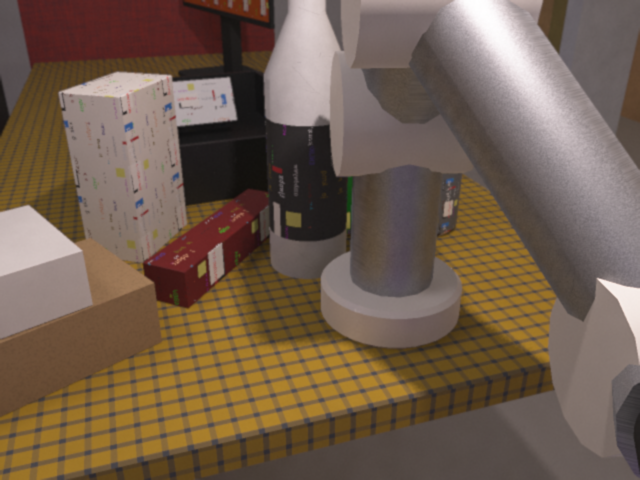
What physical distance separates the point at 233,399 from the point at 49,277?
151mm

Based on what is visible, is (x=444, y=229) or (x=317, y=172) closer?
(x=317, y=172)

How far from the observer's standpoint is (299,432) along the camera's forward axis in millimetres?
416

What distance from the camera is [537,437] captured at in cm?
131.2

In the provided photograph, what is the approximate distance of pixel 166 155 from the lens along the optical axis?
630mm

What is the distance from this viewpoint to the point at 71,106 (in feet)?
1.822

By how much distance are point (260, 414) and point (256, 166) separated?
1.317ft

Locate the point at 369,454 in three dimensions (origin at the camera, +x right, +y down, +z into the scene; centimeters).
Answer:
(10.3, 44.6, 126.8)

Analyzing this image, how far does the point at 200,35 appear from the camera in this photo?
5.506ft

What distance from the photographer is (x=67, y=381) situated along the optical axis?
44.4 cm

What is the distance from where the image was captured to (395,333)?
0.476m

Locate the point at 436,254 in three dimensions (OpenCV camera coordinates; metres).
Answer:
(0.121, 0.015, 0.632)

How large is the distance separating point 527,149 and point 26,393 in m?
0.363

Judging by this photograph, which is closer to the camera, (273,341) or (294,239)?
(273,341)

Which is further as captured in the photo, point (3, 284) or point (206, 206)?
point (206, 206)

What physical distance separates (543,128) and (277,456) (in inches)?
10.76

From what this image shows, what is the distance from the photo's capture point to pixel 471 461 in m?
1.251
